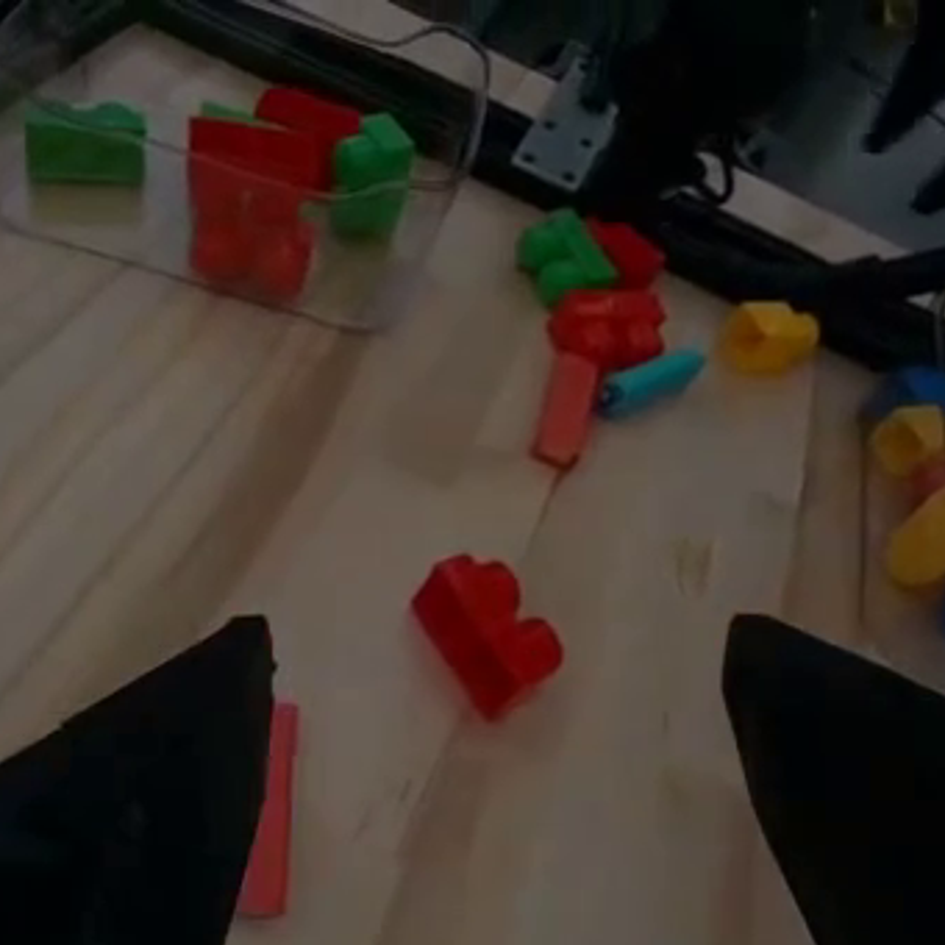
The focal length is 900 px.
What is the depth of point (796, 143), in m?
2.764
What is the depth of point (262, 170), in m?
0.451
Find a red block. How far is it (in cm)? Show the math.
Position in the image: (485, 626)
Opposite edges: (437, 562), (529, 691)
Apparent size = √((529 - 437)² + (691 - 562)²) = 158 px
Actual size ≈ 6.6 cm
Depth = focal length · actual size / apparent size = 900 · 6.6 / 158 = 37.6 cm
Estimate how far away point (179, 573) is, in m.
0.383
